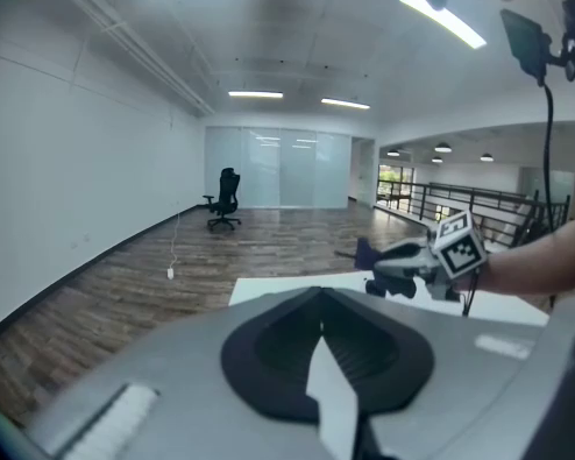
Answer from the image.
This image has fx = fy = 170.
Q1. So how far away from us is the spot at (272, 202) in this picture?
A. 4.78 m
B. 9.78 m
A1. A

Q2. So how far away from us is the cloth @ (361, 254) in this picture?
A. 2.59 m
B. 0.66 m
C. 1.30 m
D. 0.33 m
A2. D

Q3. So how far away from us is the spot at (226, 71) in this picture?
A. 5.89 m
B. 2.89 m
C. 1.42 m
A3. B

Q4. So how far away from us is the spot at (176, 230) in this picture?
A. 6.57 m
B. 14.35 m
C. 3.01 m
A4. C

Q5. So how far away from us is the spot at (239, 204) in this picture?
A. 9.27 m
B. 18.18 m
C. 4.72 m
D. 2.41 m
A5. C

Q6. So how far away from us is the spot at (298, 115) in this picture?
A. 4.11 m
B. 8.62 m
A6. A

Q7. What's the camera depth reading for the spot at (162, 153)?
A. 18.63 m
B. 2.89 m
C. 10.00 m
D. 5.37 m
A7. B

